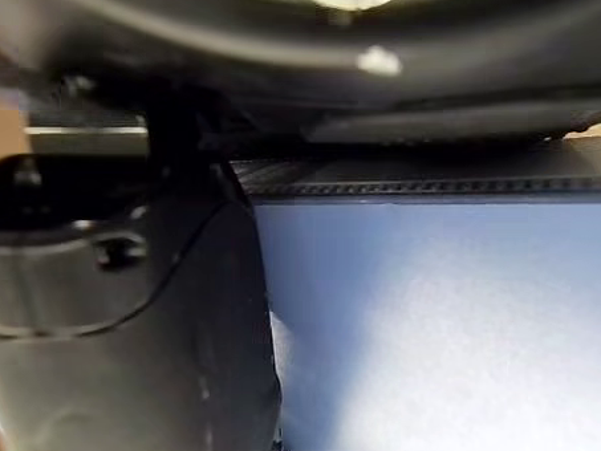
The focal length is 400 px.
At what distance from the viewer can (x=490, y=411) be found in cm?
6.9

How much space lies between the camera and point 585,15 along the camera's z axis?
4.4cm

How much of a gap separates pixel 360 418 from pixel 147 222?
0.200 ft

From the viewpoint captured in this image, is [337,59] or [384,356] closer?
[337,59]

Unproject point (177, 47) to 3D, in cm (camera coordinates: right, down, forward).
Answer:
(-1.4, -2.0, 4.8)

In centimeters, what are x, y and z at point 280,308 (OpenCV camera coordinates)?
(-0.4, 1.6, 7.7)

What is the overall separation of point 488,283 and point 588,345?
0.02 m

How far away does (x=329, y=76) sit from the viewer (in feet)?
0.16

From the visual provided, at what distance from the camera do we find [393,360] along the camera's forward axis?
0.236 ft

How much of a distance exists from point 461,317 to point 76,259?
2.19 inches

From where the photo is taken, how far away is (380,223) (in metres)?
0.06

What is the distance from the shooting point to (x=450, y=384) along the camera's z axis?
2.74 inches

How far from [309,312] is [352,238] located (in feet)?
0.06

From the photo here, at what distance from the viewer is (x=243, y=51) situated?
0.155ft

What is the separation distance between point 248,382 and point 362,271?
0.03 meters

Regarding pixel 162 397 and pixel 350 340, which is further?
pixel 350 340

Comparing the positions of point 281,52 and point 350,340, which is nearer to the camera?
point 281,52

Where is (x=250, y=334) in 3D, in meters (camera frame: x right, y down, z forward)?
(-0.008, 0.018, 0.066)

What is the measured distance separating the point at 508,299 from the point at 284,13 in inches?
1.98

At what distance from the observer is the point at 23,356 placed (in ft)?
0.16

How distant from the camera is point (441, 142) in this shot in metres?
0.07
